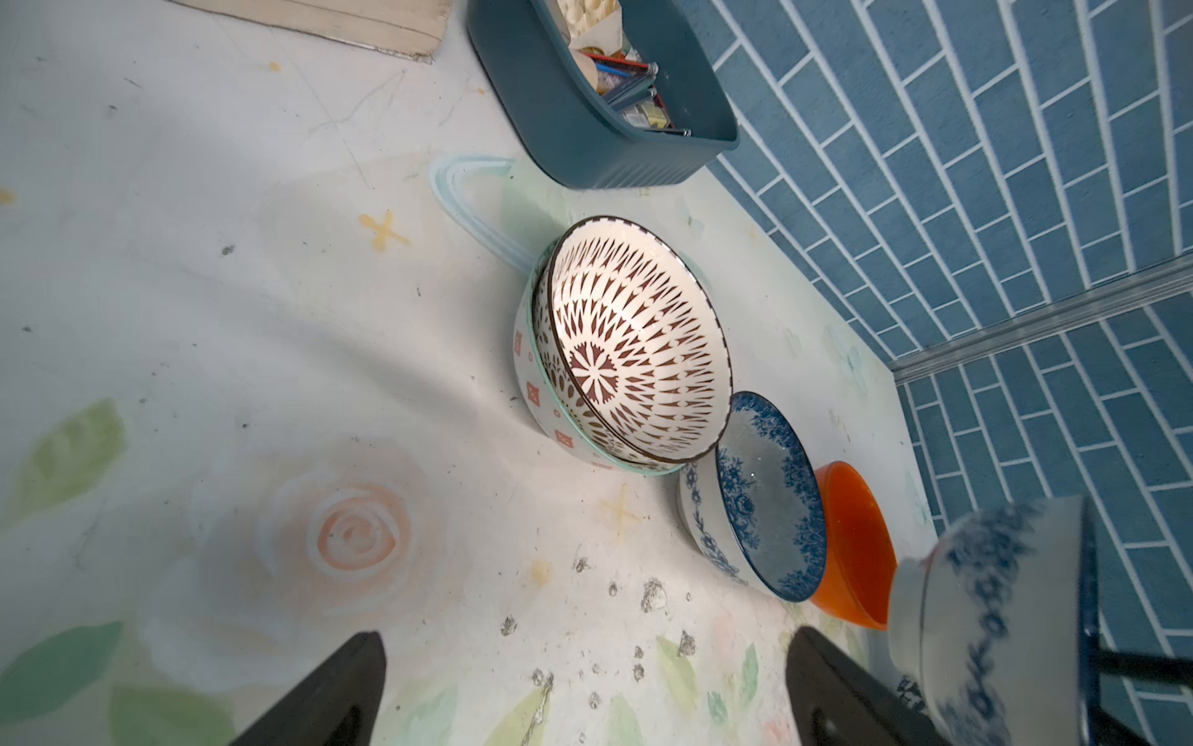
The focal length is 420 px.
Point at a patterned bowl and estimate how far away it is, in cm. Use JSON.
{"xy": [627, 327], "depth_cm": 25.1}
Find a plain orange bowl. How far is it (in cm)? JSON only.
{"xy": [859, 550], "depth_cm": 32.4}
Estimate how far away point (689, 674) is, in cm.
24.0
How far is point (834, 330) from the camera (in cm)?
64.4
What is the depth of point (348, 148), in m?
0.204
